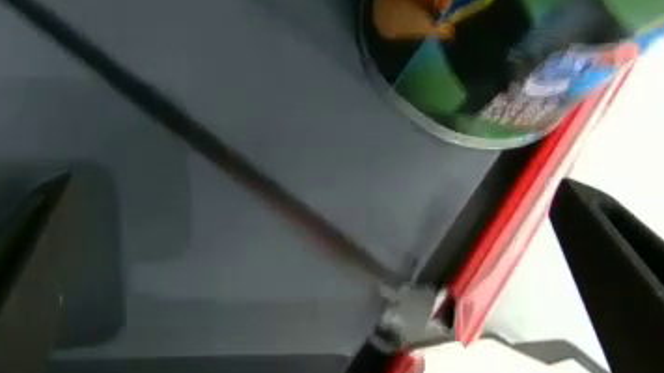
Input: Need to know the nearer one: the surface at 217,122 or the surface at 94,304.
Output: The surface at 94,304.
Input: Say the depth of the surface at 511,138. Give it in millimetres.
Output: 173 millimetres.
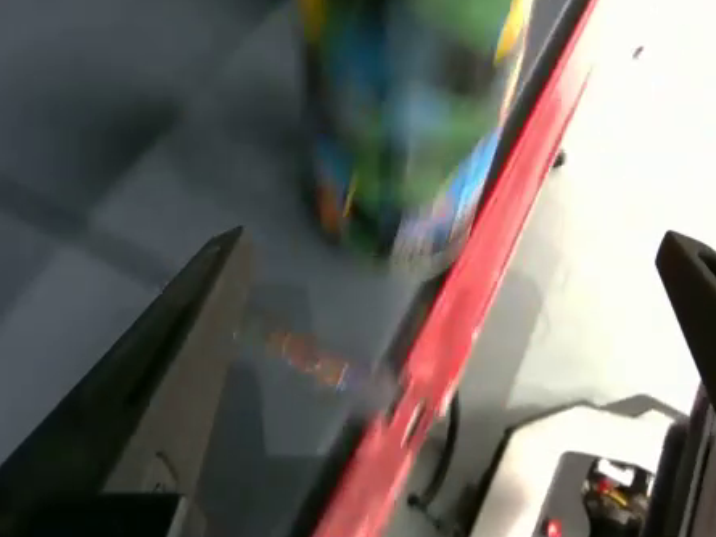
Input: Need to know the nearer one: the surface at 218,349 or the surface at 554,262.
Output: The surface at 218,349.
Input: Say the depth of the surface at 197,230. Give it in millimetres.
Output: 232 millimetres.
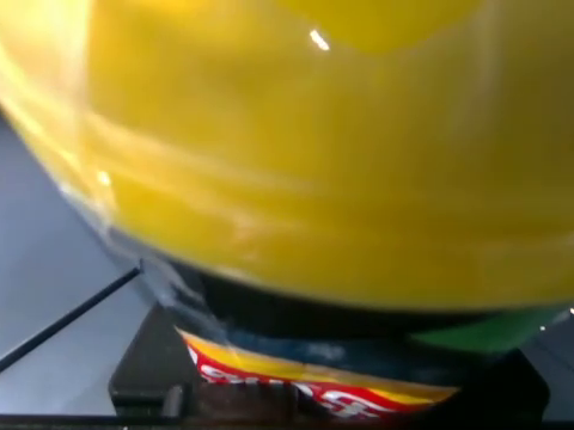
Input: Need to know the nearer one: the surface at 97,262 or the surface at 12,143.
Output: The surface at 97,262.
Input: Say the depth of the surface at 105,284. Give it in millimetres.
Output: 228 millimetres.
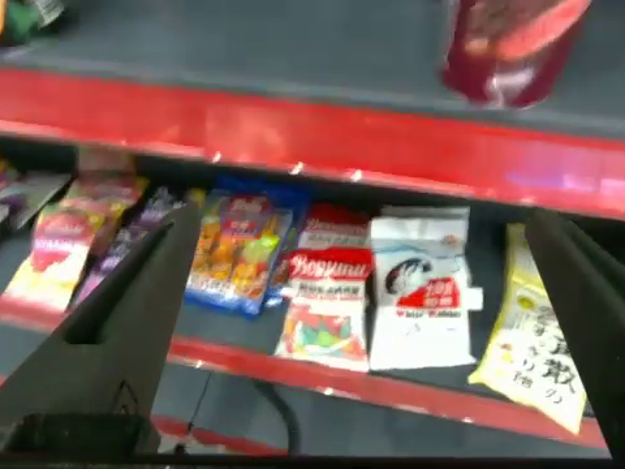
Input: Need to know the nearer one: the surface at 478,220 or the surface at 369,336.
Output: The surface at 369,336.
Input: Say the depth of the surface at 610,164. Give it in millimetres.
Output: 216 millimetres.
